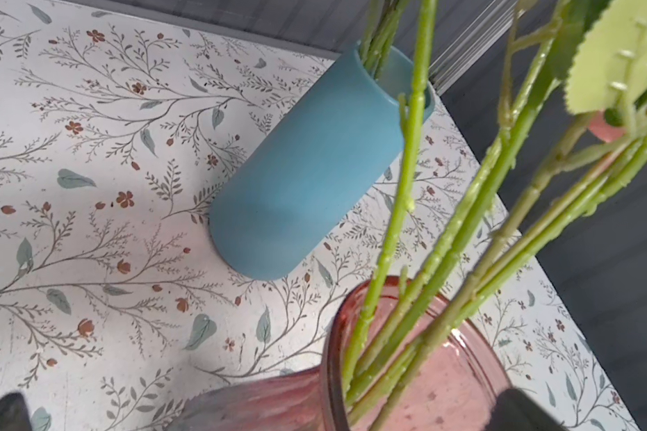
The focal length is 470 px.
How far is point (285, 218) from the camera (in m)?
0.373
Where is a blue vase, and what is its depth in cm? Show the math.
Pixel: (307, 172)
Edge pixels: (277, 123), (359, 199)
Size in the image = sqrt((359 - 277)^2 + (199 - 123)^2) = 112 px
Real size ≈ 8.2 cm
Distance from the camera = focal length * real size / size in the image = 470 * 8.2 / 112 = 34.4 cm
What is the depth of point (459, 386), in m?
0.214
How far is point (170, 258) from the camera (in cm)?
40.6
